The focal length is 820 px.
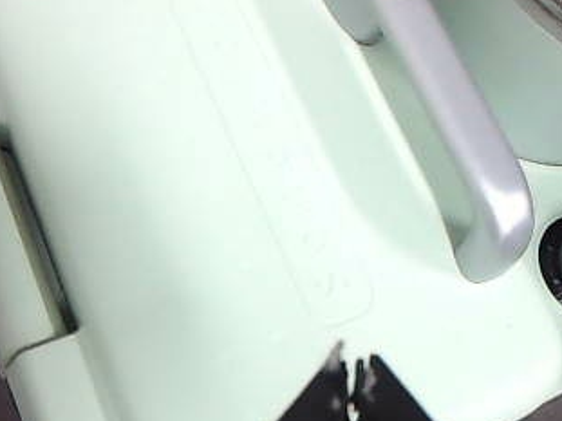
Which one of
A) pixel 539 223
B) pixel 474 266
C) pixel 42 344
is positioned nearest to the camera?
pixel 42 344

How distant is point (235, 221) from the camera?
0.968 feet

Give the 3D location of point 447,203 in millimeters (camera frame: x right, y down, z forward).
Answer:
(64, -3, 310)

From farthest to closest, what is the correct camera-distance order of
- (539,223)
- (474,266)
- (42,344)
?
(539,223) > (474,266) > (42,344)

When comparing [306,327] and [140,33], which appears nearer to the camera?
[306,327]

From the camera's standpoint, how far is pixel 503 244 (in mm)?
288

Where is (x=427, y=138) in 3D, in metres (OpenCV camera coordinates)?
(0.056, -0.028, 0.312)

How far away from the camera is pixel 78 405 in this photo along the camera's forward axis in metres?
0.27

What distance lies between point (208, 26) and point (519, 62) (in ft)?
0.41

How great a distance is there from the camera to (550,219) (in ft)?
1.22

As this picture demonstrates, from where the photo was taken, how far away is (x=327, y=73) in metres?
0.33

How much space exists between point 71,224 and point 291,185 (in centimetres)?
7.8

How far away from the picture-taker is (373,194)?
0.31 meters

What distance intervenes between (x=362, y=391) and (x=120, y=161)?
0.20m

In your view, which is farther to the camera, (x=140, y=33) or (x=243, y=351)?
(x=140, y=33)

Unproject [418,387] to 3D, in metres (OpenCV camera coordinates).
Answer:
(0.048, 0.062, 0.287)

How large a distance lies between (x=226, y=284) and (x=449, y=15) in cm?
15.2

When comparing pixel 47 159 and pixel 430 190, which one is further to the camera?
pixel 430 190

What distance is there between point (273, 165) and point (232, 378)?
0.08m

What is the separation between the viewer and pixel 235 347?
0.912ft

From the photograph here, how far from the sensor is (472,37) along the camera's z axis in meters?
0.34

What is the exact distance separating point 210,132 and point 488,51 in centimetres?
12.1

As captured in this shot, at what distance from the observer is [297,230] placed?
29.9 centimetres
